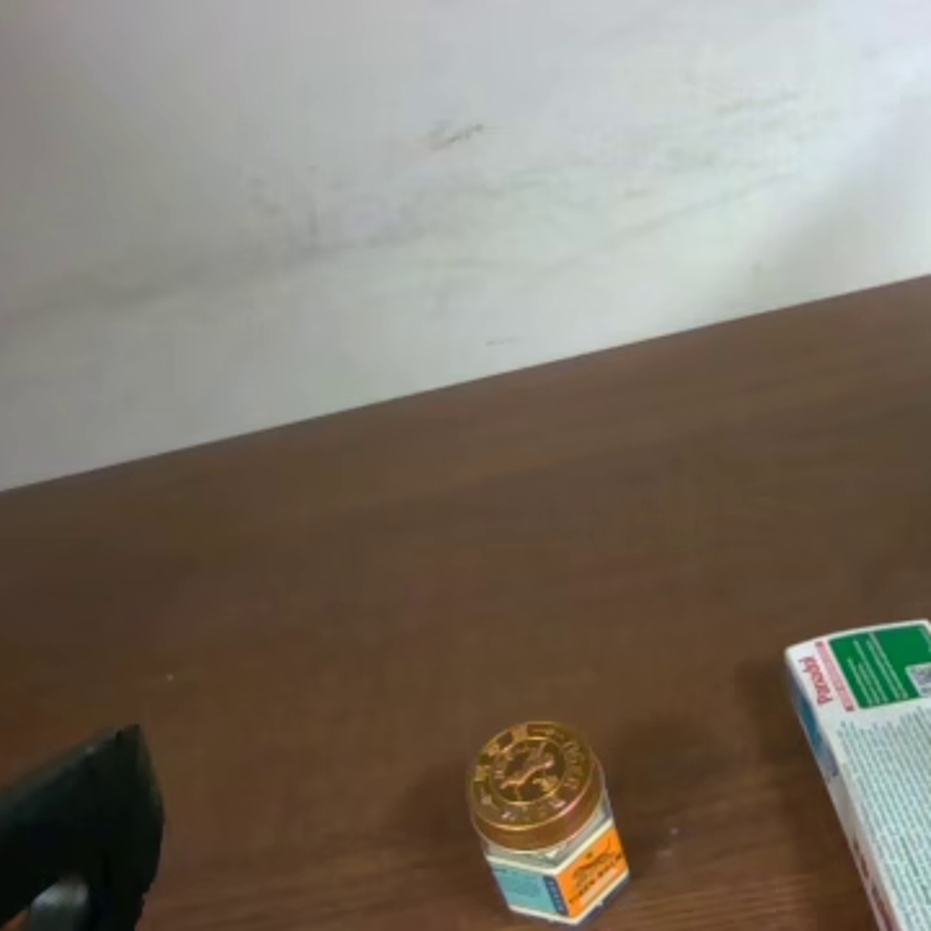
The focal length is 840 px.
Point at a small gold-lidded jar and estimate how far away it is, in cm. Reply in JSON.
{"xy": [536, 797], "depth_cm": 23.5}
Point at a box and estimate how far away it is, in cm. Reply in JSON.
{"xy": [888, 709], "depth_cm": 26.3}
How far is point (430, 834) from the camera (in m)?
0.297
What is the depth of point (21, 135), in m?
0.544
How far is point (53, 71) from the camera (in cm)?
52.6
